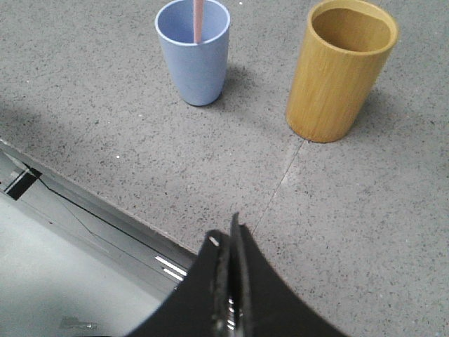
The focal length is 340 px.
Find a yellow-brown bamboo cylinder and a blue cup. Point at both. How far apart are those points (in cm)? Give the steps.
Yellow-brown bamboo cylinder: at (351, 34), depth ~ 35.8 cm
Blue cup: at (197, 64), depth ~ 36.0 cm
Gap across the image ~ 16.2 cm
Depth gap = 36.0 - 35.8 = 0.2 cm
Distance = sqrt(gap across the image**2 + depth gap**2) = sqrt(16.2**2 + 0.2**2) = 16.2 cm
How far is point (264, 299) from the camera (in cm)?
7.3
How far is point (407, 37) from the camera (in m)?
0.499
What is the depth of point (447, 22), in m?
0.517
